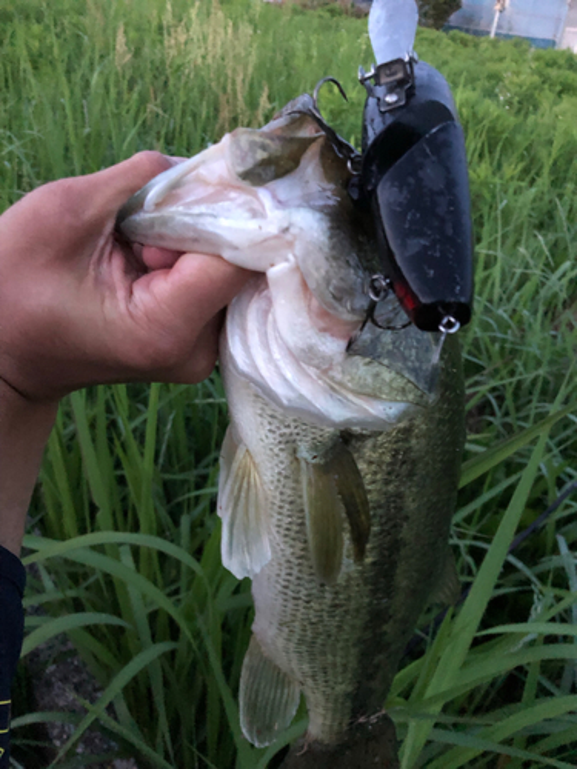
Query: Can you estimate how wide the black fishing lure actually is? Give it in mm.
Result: roughly 43 mm
